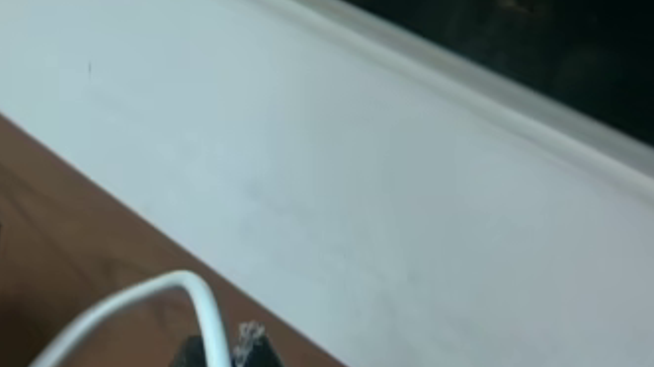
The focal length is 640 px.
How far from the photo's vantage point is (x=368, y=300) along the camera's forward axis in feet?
2.405

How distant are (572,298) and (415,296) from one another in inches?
5.86

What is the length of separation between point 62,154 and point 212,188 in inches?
11.18

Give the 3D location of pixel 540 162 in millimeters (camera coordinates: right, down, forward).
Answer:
(177, -18, 585)

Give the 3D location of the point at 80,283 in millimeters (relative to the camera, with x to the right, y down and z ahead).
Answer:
(-294, 120, 731)

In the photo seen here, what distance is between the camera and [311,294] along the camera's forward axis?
77.1 centimetres

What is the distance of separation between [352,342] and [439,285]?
0.479 feet

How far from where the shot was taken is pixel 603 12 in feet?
3.242

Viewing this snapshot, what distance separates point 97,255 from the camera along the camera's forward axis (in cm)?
77.6

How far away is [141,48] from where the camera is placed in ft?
2.479

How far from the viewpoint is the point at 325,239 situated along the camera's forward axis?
2.395 ft

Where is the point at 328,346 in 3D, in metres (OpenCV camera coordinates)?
(-0.001, 0.196, 0.788)

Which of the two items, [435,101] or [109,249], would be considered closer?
[435,101]

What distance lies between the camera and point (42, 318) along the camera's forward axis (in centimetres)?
67.3

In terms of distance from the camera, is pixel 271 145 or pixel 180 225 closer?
pixel 271 145

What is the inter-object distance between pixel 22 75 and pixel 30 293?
1.194 ft

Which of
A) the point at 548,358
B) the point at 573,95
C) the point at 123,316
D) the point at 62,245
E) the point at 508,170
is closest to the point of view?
the point at 508,170

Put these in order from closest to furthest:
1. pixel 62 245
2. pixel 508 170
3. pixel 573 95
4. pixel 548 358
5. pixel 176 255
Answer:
pixel 508 170 → pixel 548 358 → pixel 62 245 → pixel 176 255 → pixel 573 95

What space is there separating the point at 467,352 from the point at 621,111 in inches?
20.32

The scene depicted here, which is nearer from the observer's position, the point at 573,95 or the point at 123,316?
the point at 123,316

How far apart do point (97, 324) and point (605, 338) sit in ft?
1.634

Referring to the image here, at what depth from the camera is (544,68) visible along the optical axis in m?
1.049

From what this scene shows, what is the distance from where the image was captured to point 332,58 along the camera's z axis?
2.097 ft
